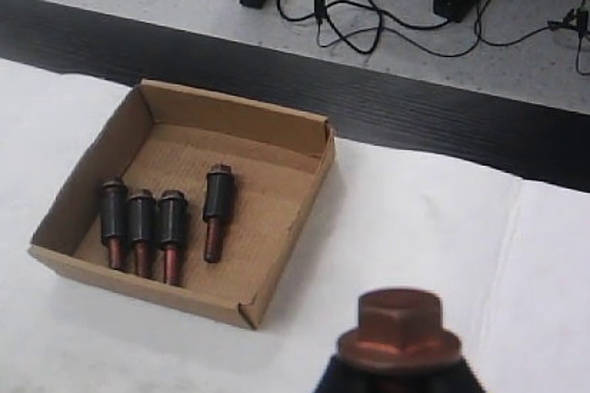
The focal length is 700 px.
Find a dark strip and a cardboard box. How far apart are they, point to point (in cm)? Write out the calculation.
Dark strip: at (582, 150), depth ≈ 52.8 cm
Cardboard box: at (290, 206), depth ≈ 51.0 cm
Gap in the image plane ≈ 22.1 cm
Depth gap = 52.8 - 51.0 = 1.8 cm
Distance = √(gap in the image plane² + depth gap²) = √(22.1² + 1.8²) = 22.2 cm
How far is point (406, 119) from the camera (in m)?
0.554
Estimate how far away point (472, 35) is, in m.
1.584
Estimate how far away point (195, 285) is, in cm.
48.0
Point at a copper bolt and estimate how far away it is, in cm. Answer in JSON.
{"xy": [397, 326], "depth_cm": 10.8}
